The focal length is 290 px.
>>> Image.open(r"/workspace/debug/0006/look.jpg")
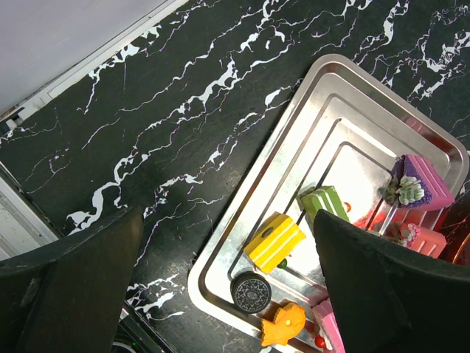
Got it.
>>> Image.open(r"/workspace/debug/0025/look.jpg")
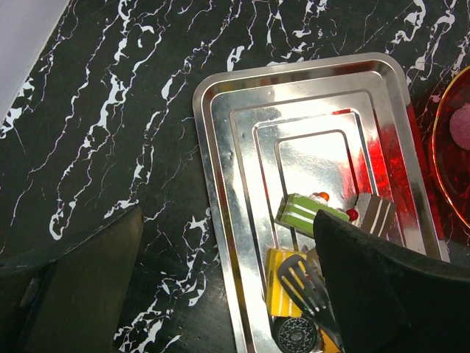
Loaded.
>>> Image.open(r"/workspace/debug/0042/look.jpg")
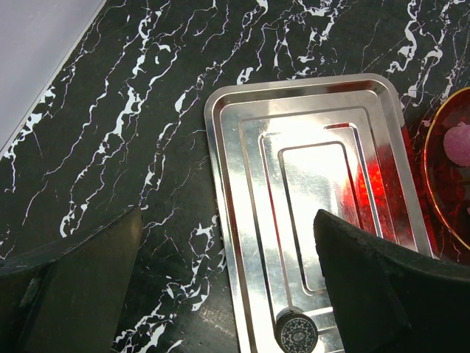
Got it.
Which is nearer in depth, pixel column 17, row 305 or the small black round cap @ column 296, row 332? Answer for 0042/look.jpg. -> pixel column 17, row 305
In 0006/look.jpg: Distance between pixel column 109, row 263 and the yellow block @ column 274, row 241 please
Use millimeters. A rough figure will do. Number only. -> 233
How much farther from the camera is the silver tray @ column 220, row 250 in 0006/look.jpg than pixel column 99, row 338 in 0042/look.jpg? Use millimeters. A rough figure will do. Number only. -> 236
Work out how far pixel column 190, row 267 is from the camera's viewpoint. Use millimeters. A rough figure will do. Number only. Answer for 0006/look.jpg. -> 333
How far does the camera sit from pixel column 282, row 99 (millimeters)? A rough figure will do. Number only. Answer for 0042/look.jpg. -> 373
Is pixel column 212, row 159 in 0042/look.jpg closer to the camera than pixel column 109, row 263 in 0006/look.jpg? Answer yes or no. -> No
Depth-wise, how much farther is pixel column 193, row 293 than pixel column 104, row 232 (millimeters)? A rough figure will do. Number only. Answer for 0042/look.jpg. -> 214
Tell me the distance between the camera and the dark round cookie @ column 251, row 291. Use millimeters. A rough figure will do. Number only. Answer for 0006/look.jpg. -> 331
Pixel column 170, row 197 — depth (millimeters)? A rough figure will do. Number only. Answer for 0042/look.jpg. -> 336
